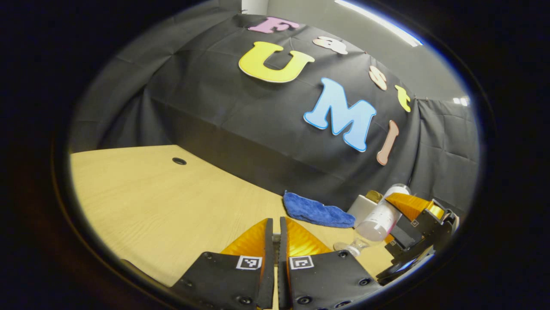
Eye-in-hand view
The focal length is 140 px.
depth of the surface at (x=189, y=145)
I need it in inches.

19.8in

Compute the depth of the surface at (x=208, y=214) in camera coordinates. I need it in inches.

9.1in

Would you say the surface at (x=376, y=175) lies more than 35in from where the camera is? True or false?

false

